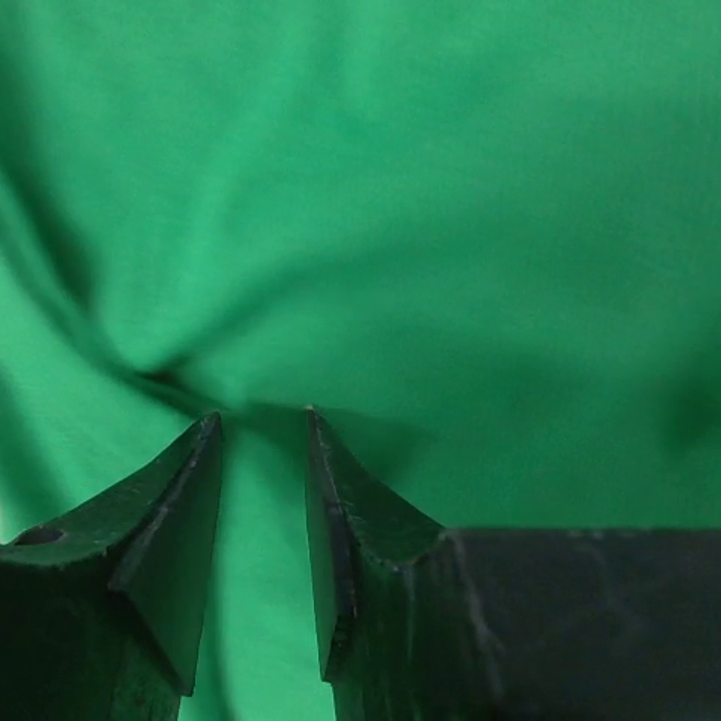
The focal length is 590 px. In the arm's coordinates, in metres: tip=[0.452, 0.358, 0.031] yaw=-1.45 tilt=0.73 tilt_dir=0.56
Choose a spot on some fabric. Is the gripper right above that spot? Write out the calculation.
Fabric: at (391, 196)
Going straight down, the gripper lands at: (275, 419)
Gap right in the image ≈ 0.029 m
Gap up in the image ≈ 0.057 m
Image right, in the arm's axes = (cos(yaw), sin(yaw)) = (cos(-1.45), sin(-1.45)) = (0.121, -0.993)
Image up, in the arm's axes = (-sin(yaw), cos(yaw)) = (0.993, 0.121)
Move = gap right × image right + gap up × image up = 0.029 × (0.121, -0.993) + 0.057 × (0.993, 0.121) = (0.060, -0.022) m
Target = tip + move = (0.452, 0.358) + (0.060, -0.022) = (0.512, 0.336) m
Length of the move = √(0.060² + (-0.022)²) = 0.064 m
Lined up (within 0.02 m)? 0.064 ≥ 0.02, so no
